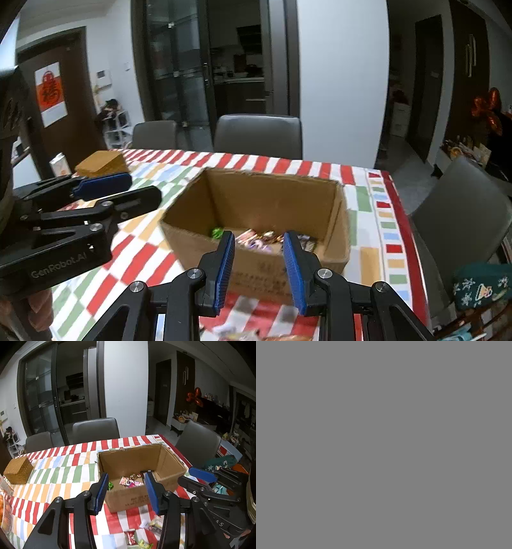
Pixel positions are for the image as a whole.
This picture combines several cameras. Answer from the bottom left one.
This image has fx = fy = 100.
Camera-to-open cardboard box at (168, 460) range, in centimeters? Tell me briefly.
Roughly 32.4 cm from the viewpoint.
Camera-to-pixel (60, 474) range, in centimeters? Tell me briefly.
Roughly 40.0 cm from the viewpoint.
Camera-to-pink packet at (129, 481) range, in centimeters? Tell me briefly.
Roughly 36.5 cm from the viewpoint.
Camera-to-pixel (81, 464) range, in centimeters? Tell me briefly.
Roughly 46.7 cm from the viewpoint.
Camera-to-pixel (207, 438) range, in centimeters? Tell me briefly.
Roughly 59.1 cm from the viewpoint.
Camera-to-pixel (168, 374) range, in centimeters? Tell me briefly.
Roughly 199.0 cm from the viewpoint.
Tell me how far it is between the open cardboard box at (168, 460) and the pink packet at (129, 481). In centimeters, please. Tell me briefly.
Roughly 16.6 cm in a straight line.
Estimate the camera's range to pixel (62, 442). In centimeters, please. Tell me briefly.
Approximately 152.6 cm.
